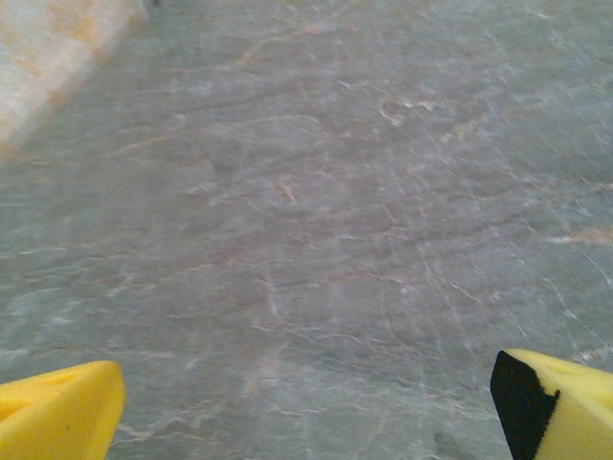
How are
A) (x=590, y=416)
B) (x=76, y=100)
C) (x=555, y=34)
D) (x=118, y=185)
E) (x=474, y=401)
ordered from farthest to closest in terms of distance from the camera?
(x=76, y=100) > (x=555, y=34) > (x=118, y=185) > (x=474, y=401) > (x=590, y=416)

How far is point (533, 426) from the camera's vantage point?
0.078 meters

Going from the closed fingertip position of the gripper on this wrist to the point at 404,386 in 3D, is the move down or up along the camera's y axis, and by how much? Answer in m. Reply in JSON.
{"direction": "down", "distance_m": 0.026}

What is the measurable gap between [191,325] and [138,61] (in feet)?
0.925

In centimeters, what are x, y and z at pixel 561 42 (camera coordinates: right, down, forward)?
(18.2, -13.2, 26.1)

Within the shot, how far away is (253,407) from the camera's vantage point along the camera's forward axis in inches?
5.93

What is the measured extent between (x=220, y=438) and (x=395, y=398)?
69 millimetres

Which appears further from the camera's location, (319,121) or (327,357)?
(319,121)

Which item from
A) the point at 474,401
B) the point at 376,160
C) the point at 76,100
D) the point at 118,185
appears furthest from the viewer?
the point at 76,100

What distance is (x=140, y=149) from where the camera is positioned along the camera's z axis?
265 millimetres

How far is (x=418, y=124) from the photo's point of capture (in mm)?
234

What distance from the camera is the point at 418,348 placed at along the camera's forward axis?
15.4 cm

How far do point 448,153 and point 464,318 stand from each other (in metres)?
0.101

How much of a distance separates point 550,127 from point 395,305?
146 mm

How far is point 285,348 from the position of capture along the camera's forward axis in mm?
163

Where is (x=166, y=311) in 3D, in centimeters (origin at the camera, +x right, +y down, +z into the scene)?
(-6.6, 4.0, 18.3)

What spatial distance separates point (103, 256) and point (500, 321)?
20.3 centimetres

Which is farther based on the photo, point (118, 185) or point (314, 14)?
point (314, 14)

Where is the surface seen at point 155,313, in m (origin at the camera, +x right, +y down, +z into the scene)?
(-0.071, 0.041, 0.183)

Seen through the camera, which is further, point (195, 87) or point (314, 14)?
point (314, 14)

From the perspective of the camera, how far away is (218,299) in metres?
0.183

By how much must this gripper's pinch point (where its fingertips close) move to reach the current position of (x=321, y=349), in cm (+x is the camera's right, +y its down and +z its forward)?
(0.7, 1.6, 6.7)

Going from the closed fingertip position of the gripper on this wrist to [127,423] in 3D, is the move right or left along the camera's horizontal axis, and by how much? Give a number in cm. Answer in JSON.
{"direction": "left", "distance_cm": 7.3}

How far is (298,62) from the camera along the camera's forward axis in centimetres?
30.0

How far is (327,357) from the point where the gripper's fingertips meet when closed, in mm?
67

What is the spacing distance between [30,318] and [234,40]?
0.274 metres

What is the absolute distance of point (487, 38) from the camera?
0.912ft
